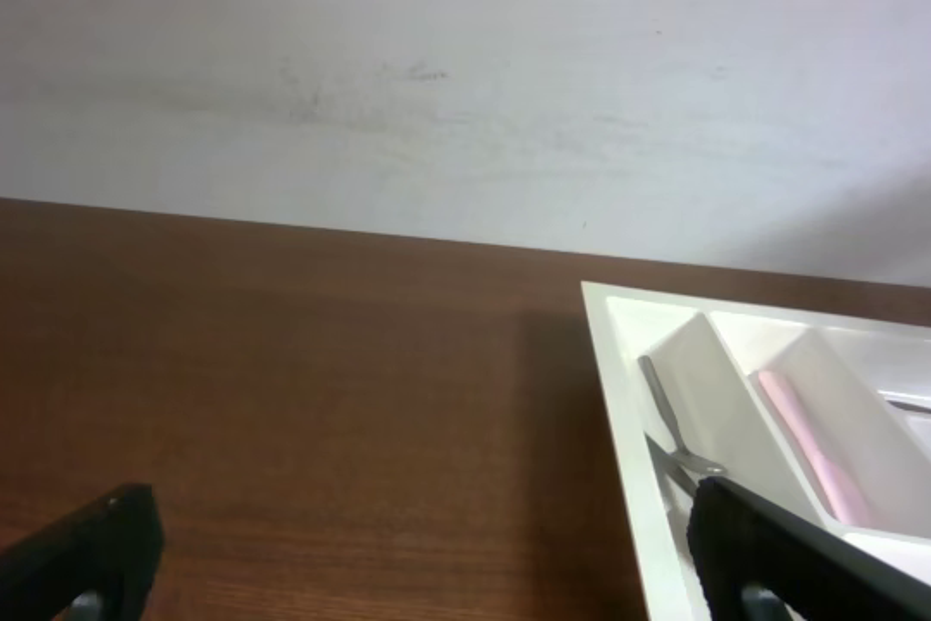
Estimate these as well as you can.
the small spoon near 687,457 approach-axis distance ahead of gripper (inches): 8.0
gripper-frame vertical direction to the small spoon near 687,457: down
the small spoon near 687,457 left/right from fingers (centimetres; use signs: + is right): +16.1
